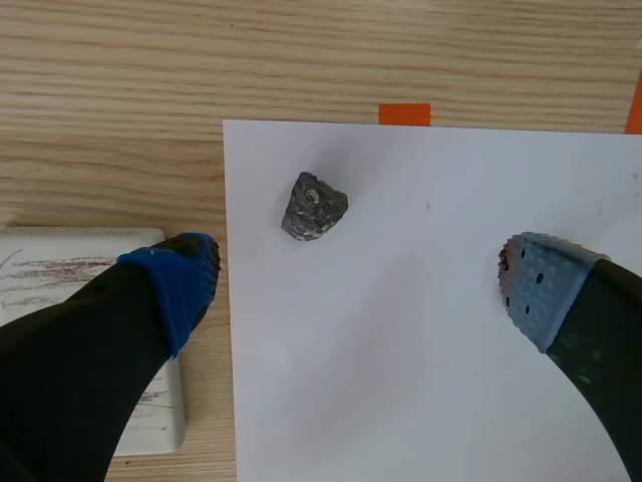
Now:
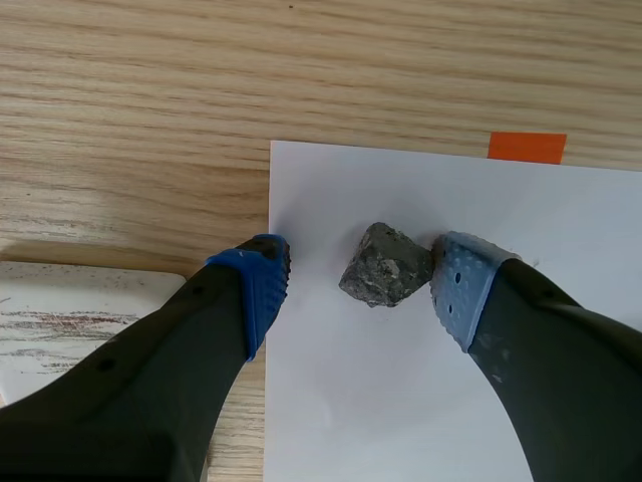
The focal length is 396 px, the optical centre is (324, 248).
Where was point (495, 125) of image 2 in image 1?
[379, 98]
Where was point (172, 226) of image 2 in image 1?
[151, 190]
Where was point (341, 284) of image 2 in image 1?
[282, 225]
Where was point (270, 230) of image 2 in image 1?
[225, 189]
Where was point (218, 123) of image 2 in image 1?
[184, 107]
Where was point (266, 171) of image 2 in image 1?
[221, 142]
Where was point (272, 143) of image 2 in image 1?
[223, 121]
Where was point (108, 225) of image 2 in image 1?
[101, 192]
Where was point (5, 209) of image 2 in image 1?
[17, 184]
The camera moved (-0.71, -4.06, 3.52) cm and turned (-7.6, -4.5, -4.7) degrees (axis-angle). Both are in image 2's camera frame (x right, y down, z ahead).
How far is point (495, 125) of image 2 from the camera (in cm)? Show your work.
Match in image 1: (379, 98)
Lens distortion: small
Without the rotation = (379, 98) rotated by (7.6, 4.5, 4.7) degrees = (431, 38)
Parallax in y = 38 - 125 = -87 px
Pixels from centre = 38 - 248 = -210 px
Depth = (focal length × move down - pixels from centre × move ahead) / parallax = (396 × (-4.06) - (-210) × 3.52) / (-87) = (-1607.76 - (-739.2)) / (-87) = -868.56 / (-87) = 10.0 cm
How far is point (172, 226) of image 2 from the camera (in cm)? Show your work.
Match in image 1: (151, 190)
Lens distortion: small
Without the rotation = (151, 190) rotated by (7.6, 4.5, 4.7) degrees = (190, 125)
Parallax in y = 125 - 226 = -101 px
Pixels from centre = 125 - 248 = -123 px
Depth = (focal length × move down - pixels from centre × move ahead) / parallax = (396 × (-4.06) - (-123) × 3.52) / (-101) = (-1607.76 - (-432.96)) / (-101) = -1174.8 / (-101) = 11.6 cm
